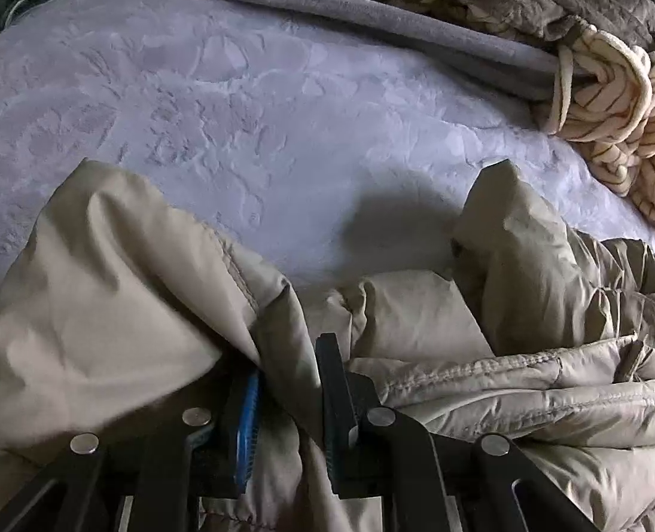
<question>Please tell me the depth of the spot at (66, 436) as seen from the camera. Answer in cm. Just the number.</question>
<answer>7.7</answer>
<question>Please tell me the depth of the lilac bedspread located at (180, 94) as seen from the camera. Answer in cm. Just the number.</question>
<answer>20.5</answer>
<question>Please tell me the depth of the spot at (151, 271) as seen from the camera. Answer in cm. Just the number.</question>
<answer>9.9</answer>
<question>Please tell me the depth of the spot at (504, 229) as seen from the camera. Answer in cm. Just the number.</question>
<answer>15.8</answer>
<question>Please tell me the depth of the spot at (204, 159) as seen from the camera. Answer in cm. Just the number.</question>
<answer>18.8</answer>
<question>Please tell me the depth of the spot at (370, 465) as seen from the camera. Answer in cm. Just the number.</question>
<answer>7.1</answer>
<question>please estimate depth for the spot at (338, 295)
Answer in cm. Just the number.</question>
<answer>15.1</answer>
<question>Give me the range from the camera to the spot at (286, 133). Answer in cm. Just the number.</question>
<answer>21.6</answer>
